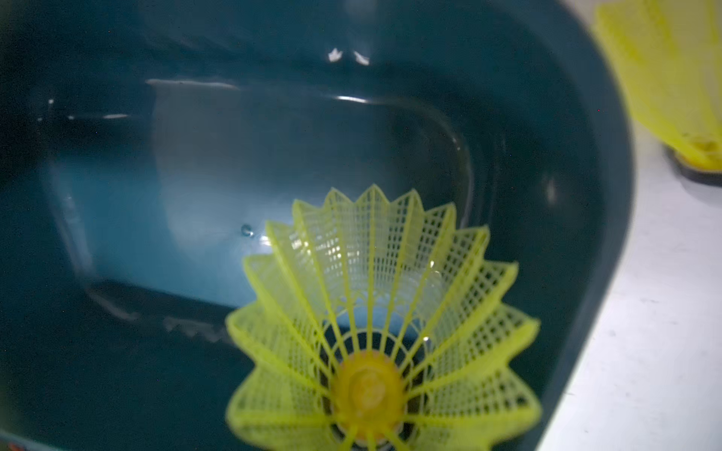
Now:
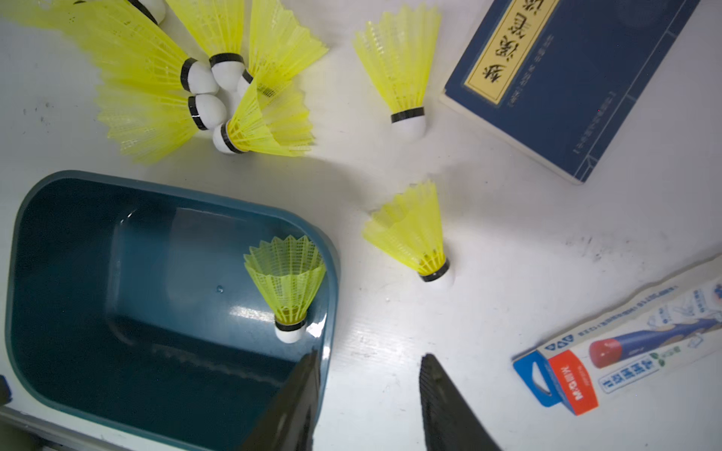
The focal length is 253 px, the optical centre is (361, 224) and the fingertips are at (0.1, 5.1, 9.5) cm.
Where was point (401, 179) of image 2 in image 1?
out of view
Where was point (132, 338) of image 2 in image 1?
[132, 312]
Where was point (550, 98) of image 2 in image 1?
out of view
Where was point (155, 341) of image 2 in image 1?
[167, 314]
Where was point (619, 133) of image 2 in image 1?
out of view
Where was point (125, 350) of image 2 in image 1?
[123, 330]
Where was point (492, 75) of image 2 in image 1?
out of view
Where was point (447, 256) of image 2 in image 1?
out of view
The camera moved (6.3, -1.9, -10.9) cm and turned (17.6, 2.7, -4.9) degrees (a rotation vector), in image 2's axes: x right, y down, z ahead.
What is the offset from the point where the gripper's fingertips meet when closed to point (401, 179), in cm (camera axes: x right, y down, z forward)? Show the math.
Same point in image 1: out of view, so can't triangulate
Depth by eye ≈ 21.4 cm
Right of the camera ≈ 3.4 cm
Down from the camera ≈ -3.5 cm
From the fingertips = (right, down, depth) - fingertips = (3.4, -3.5, 21.4) - (0.1, 5.1, 9.5) = (3.3, -8.6, 11.9) cm
Would closing now pinch that exact spot? no
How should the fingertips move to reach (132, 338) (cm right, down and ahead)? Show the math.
Same point in image 1: (132, 312)
Lens distortion: small
Without the rotation = (132, 312) rotated by (-17.6, -2.7, 4.9) degrees = (55, 394)
Shift in x = 55 - 132 = -77 px
Pixels from centre = 55 - 361 = -306 px
Depth = (focal length · move right - pixels from centre · move ahead) / shift = (253 · 6.3 - (-306) · (-10.9)) / (-77) = (1593.9 - 3335.4) / (-77) = -1741.5 / (-77) = 22.6 cm
Right of the camera ≈ -20.5 cm
Down from the camera ≈ 9.6 cm
From the fingertips = (right, down, depth) - fingertips = (-20.5, 9.6, 22.6) - (0.1, 5.1, 9.5) = (-20.6, 4.5, 13.1) cm
Would closing now pinch that exact spot? no
